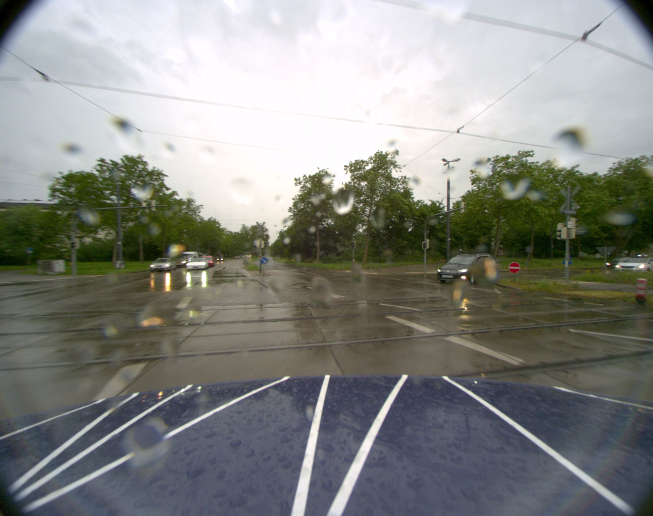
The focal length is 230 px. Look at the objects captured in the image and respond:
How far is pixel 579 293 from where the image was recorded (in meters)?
9.97

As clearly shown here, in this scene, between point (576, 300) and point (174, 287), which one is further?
point (174, 287)

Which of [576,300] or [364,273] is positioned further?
[364,273]

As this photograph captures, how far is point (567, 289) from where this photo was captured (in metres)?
10.5

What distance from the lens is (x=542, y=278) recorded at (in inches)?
435

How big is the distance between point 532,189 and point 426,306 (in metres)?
26.7

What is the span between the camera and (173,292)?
10110 mm

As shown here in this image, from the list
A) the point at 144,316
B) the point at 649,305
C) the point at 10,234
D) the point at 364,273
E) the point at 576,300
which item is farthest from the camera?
the point at 10,234

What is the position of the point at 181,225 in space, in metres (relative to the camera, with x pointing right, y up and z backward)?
(-27.36, 6.60, -42.81)

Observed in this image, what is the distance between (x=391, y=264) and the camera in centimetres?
2979

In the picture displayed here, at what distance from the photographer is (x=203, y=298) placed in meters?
8.68

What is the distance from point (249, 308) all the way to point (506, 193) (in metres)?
28.3

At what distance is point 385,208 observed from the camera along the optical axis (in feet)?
84.1

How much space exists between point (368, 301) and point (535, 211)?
83.3ft

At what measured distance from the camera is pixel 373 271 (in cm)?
2370

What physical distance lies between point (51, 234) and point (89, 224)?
14.1 meters

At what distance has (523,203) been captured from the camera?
2271 cm

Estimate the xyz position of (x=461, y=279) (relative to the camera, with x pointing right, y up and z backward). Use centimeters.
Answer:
(742, -103, -1268)

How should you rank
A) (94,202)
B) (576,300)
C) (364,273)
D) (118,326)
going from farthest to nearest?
(94,202) > (364,273) > (576,300) > (118,326)

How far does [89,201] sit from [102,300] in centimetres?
2297

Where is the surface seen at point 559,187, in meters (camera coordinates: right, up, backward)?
(24.96, 7.92, -24.70)

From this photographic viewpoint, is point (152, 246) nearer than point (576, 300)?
No

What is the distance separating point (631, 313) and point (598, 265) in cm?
3530
